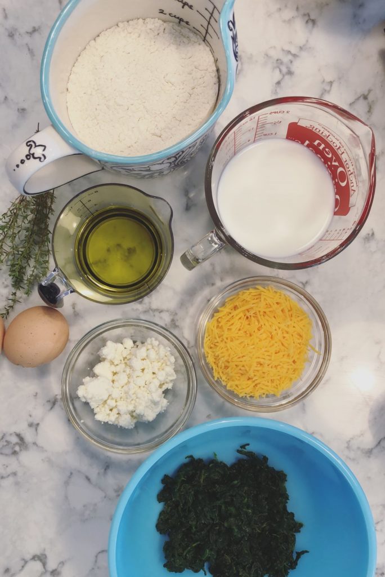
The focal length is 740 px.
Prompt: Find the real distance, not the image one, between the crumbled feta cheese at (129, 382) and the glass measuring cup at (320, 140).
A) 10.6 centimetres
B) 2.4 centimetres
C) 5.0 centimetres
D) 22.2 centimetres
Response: D)

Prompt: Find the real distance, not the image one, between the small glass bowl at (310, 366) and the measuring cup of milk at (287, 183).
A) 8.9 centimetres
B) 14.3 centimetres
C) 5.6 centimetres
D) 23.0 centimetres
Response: B)

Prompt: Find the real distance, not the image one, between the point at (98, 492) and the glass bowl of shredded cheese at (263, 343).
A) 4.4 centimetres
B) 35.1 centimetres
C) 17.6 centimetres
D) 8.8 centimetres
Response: C)

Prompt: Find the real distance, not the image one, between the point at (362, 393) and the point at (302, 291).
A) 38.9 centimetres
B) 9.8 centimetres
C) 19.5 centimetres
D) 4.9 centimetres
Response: B)

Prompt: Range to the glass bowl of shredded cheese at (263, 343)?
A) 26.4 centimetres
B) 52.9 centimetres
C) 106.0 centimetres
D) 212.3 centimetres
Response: B)

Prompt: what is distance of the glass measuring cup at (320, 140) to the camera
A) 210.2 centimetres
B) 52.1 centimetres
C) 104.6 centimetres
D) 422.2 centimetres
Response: B)

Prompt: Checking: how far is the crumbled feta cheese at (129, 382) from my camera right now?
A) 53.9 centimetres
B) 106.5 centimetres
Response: A)

